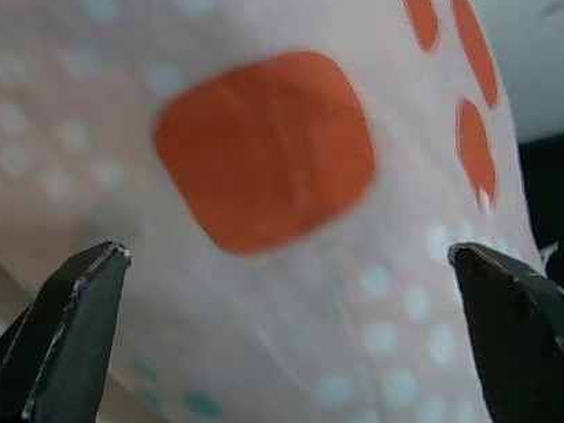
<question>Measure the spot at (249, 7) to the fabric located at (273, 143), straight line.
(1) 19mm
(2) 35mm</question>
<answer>2</answer>
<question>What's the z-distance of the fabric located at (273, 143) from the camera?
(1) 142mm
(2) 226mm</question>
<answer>1</answer>
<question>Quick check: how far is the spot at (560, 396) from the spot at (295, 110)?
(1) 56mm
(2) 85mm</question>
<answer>2</answer>
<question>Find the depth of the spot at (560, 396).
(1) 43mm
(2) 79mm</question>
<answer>2</answer>
